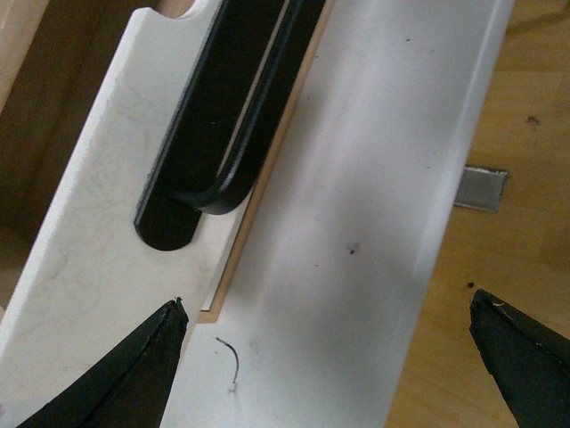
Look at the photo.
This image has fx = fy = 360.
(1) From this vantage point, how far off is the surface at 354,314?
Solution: 253 mm
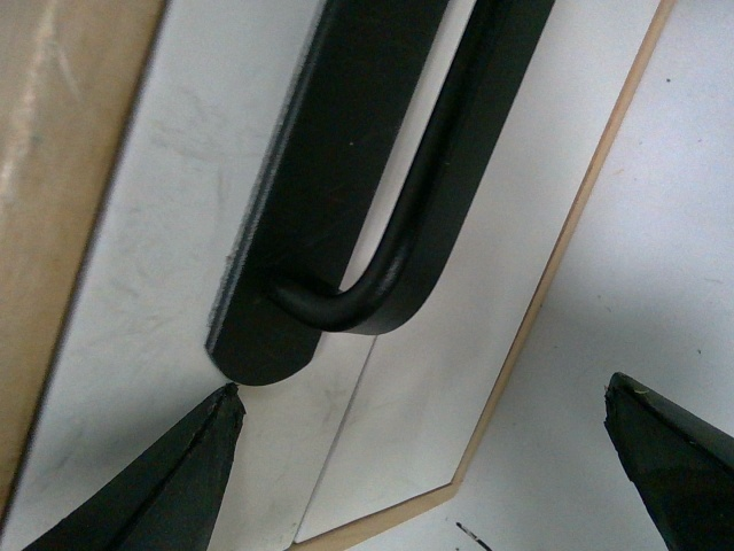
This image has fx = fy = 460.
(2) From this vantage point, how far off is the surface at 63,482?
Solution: 82 mm
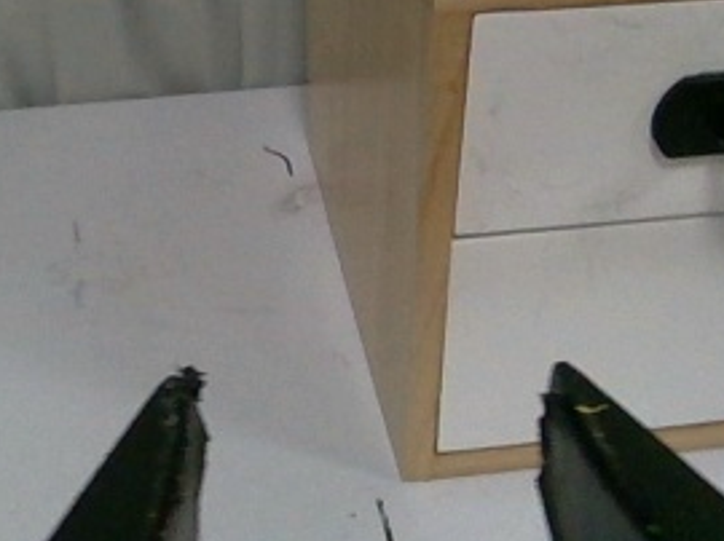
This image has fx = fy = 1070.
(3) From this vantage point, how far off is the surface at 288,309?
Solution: 501 mm
